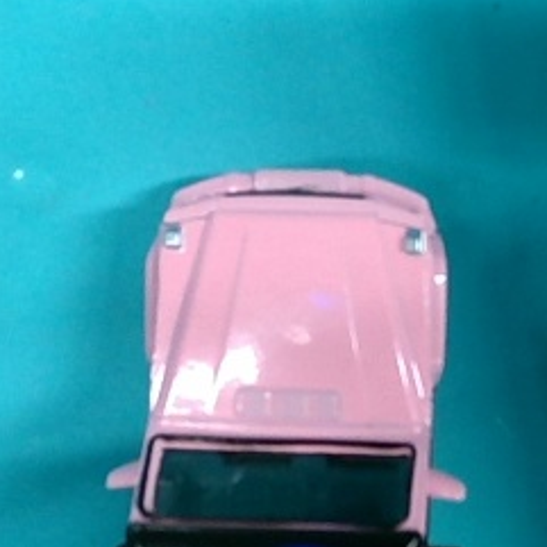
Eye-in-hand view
Exceeds 2 centimeters in width: the pink jeep toy located at (296, 282)? Yes or no?
yes
What distance separates the pink jeep toy located at (296, 282) from the camera in cm? Answer in a sentence.
Looking through the camera, the pink jeep toy located at (296, 282) is about 14.2 centimeters away.
